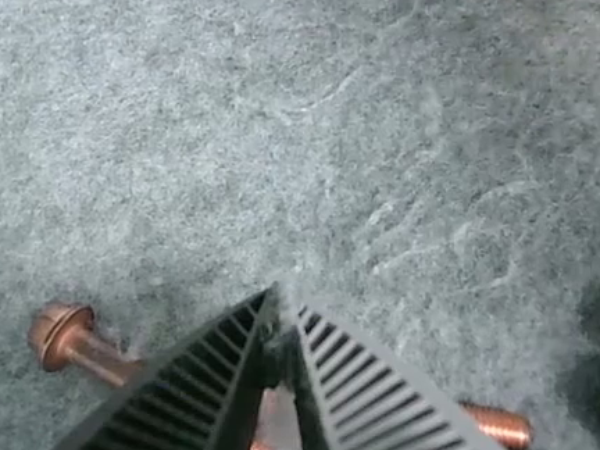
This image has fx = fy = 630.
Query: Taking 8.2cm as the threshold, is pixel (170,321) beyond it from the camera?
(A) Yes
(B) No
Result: (A) Yes
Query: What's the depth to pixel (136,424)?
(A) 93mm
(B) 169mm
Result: (A) 93mm
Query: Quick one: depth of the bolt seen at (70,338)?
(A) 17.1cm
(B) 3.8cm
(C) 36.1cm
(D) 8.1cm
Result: (A) 17.1cm
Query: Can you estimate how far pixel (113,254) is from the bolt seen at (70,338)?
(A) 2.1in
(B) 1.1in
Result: (B) 1.1in
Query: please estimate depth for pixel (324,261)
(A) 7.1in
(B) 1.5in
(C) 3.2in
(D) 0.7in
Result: (A) 7.1in
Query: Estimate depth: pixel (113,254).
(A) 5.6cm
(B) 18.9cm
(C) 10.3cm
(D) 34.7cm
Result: (B) 18.9cm
